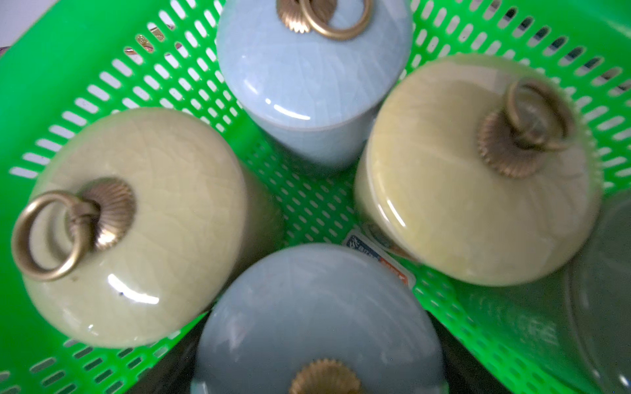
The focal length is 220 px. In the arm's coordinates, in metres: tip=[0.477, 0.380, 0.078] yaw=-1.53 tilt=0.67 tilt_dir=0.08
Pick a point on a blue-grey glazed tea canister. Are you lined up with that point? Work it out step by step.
Blue-grey glazed tea canister: at (316, 320)
Going straight down, the gripper lands at: (317, 321)
Error right in the image ≈ 0.000 m
Error up in the image ≈ 0.009 m
Image right, in the arm's axes = (cos(yaw), sin(yaw)) = (cos(-1.53), sin(-1.53)) = (0.041, -0.999)
Image up, in the arm's axes = (-sin(yaw), cos(yaw)) = (0.999, 0.041)
Move = error right × image right + error up × image up = 0.000 × (0.041, -0.999) + 0.009 × (0.999, 0.041) = (0.009, 0.000) m
Goal = tip + move = (0.477, 0.380) + (0.009, 0.000) = (0.486, 0.380) m
Distance to move = √(0.009² + 0.000²) = 0.009 m
Lined up (within 0.02 m)? 0.009 < 0.02, so yes
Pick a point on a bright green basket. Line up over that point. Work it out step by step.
Bright green basket: at (71, 77)
Going straight down, the gripper lands at: (317, 321)
Error right in the image ≈ -0.099 m
Error up in the image ≈ 0.090 m
Image right, in the arm's axes = (cos(yaw), sin(yaw)) = (cos(-1.53), sin(-1.53)) = (0.041, -0.999)
Image up, in the arm's axes = (-sin(yaw), cos(yaw)) = (0.999, 0.041)
Move = error right × image right + error up × image up = -0.099 × (0.041, -0.999) + 0.090 × (0.999, 0.041) = (0.086, 0.103) m
Goal = tip + move = (0.477, 0.380) + (0.086, 0.103) = (0.563, 0.483) m
Distance to move = √(0.086² + 0.103²) = 0.134 m
Lined up before moving (within 0.02 m)? 0.134 ≥ 0.02, so no
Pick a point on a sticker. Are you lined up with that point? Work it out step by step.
Sticker: at (356, 241)
Going straight down, the gripper lands at: (317, 321)
Error right in the image ≈ 0.026 m
Error up in the image ≈ 0.032 m
Image right, in the arm's axes = (cos(yaw), sin(yaw)) = (cos(-1.53), sin(-1.53)) = (0.041, -0.999)
Image up, in the arm's axes = (-sin(yaw), cos(yaw)) = (0.999, 0.041)
Move = error right × image right + error up × image up = 0.026 × (0.041, -0.999) + 0.032 × (0.999, 0.041) = (0.033, -0.025) m
Goal = tip + move = (0.477, 0.380) + (0.033, -0.025) = (0.510, 0.355) m
Distance to move = √(0.033² + (-0.025)²) = 0.041 m
Lined up (within 0.02 m)? 0.041 ≥ 0.02, so no
